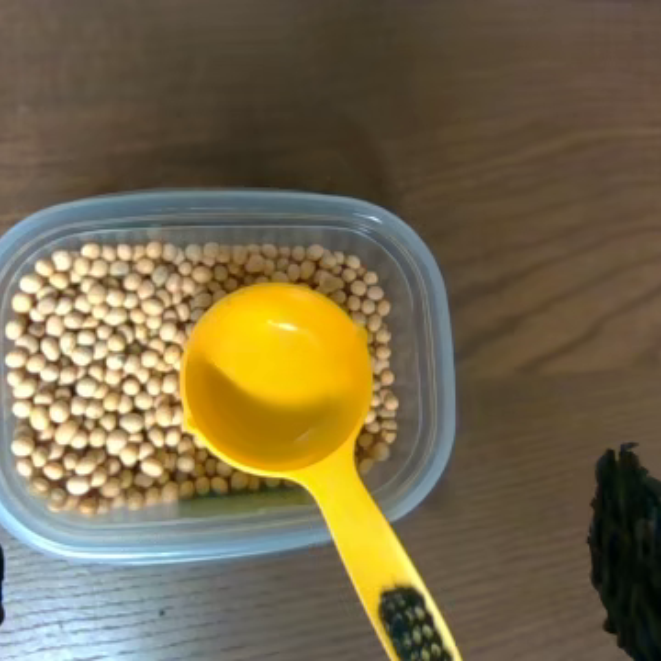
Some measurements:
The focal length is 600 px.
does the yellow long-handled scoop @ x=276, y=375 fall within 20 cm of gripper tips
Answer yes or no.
Yes.

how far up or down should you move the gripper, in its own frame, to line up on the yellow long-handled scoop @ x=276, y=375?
Down: 3.1 cm.

